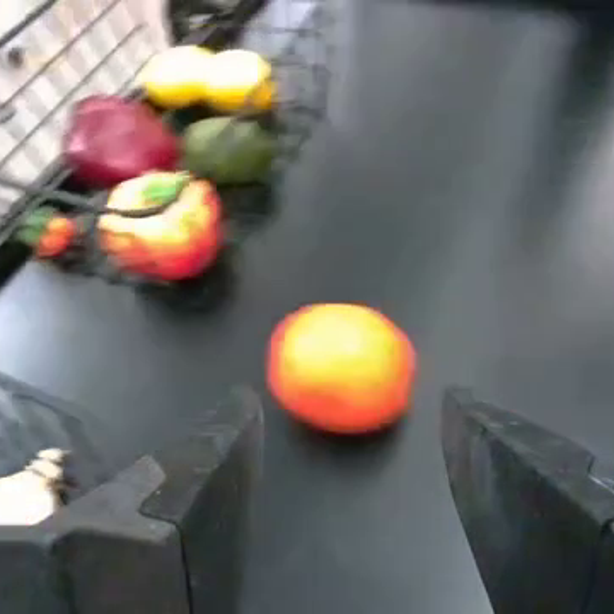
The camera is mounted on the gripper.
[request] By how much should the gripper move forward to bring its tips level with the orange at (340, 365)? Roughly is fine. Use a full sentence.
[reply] Measured along the approach axis, the fingertips are short of the orange at (340, 365) by 0.15m.
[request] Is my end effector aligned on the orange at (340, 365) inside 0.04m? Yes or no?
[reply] No
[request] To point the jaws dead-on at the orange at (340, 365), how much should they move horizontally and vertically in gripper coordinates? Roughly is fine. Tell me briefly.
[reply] Shift 0.01m right and 0.06m down.
